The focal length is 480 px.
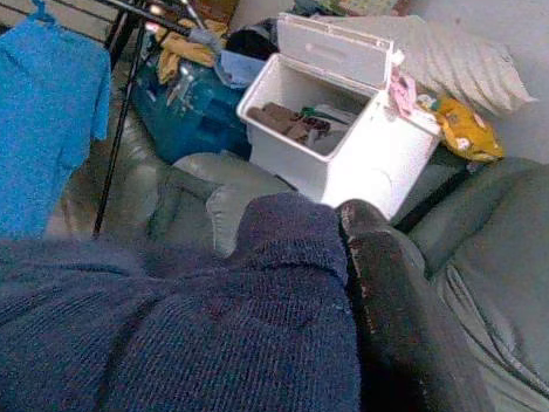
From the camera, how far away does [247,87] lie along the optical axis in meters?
1.211

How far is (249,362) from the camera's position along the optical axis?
6.0 cm

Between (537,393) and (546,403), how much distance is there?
0.064 feet

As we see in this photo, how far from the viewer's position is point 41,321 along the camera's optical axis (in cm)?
7.2

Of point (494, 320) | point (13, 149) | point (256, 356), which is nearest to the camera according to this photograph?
point (256, 356)

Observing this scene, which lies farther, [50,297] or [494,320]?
[494,320]

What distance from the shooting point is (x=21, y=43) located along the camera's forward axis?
26.93 inches

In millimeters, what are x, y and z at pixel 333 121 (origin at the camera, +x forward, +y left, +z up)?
(1179, -146, 212)

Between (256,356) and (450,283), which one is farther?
(450,283)

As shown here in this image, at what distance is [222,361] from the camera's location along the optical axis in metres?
0.060

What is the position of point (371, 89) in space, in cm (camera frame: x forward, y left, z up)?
(100.1, -20.7, 24.8)

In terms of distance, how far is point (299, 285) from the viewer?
0.067 m

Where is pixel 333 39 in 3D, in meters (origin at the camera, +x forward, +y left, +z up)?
(1.006, -0.125, 0.357)

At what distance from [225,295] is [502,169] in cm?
126.5

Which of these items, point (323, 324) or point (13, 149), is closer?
point (323, 324)

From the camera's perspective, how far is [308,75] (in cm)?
119.0

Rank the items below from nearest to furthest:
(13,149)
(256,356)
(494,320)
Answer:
(256,356) → (13,149) → (494,320)

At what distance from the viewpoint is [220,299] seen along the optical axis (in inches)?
2.66

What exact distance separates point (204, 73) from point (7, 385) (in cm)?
121.8

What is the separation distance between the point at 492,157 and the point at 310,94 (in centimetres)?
50.1

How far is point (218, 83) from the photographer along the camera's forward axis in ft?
3.886

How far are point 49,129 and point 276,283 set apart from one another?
0.843m

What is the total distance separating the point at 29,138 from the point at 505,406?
38.46 inches
